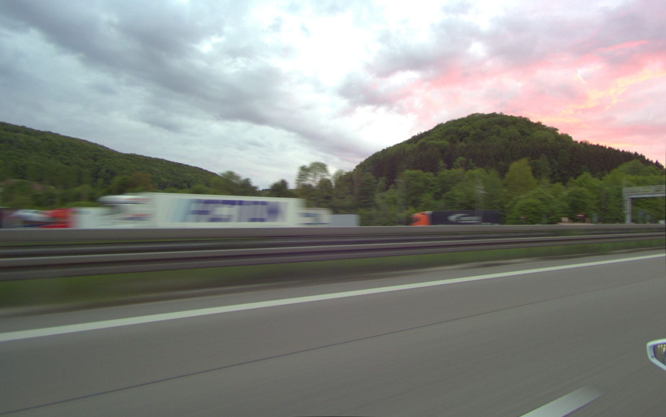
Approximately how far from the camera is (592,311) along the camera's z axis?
17.5ft

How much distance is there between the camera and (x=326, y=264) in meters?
8.42

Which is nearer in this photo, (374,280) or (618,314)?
(618,314)

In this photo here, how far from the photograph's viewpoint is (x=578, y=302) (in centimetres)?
579

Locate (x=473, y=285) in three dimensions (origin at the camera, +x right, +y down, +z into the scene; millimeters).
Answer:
(2868, 1476, 7100)

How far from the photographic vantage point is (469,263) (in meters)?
10.4

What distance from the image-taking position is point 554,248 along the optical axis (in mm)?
13727

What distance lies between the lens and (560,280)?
25.7 feet

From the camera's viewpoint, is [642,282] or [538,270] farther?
[538,270]

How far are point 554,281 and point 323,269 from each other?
526 centimetres

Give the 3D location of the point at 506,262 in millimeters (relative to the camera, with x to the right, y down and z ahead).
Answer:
(5250, 1504, 10482)

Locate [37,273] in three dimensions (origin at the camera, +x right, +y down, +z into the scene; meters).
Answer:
(-4.45, 0.89, 5.10)

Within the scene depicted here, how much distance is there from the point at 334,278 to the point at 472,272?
3.73 meters

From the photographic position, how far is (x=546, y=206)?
78.8m

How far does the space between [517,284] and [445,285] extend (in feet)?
5.39

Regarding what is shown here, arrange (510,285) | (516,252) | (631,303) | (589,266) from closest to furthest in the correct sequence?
(631,303)
(510,285)
(589,266)
(516,252)

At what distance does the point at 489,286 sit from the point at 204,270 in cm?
612

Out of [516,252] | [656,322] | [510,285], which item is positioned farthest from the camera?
[516,252]

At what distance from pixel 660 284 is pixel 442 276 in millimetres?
4689

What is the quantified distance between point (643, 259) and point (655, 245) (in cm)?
875

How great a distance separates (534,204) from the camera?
254ft

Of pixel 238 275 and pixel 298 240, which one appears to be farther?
pixel 298 240

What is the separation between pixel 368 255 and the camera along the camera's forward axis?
8.13m
